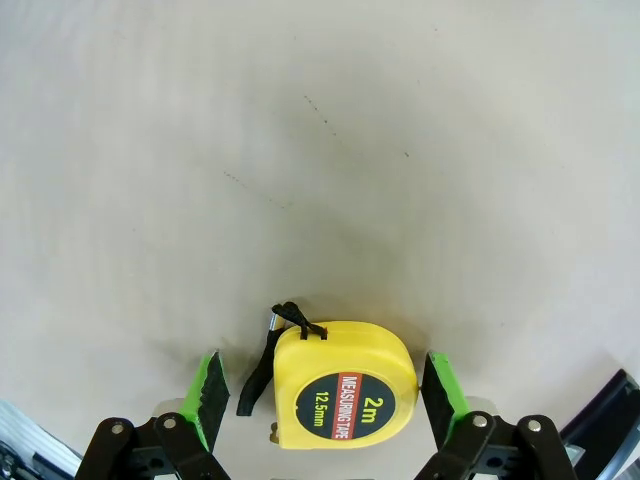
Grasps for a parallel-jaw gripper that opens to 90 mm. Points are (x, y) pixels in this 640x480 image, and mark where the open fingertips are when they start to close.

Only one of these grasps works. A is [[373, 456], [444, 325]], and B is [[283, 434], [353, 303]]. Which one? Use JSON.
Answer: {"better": "B", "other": "slips"}

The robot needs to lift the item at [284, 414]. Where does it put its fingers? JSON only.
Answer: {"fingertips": [[216, 381], [421, 378]]}

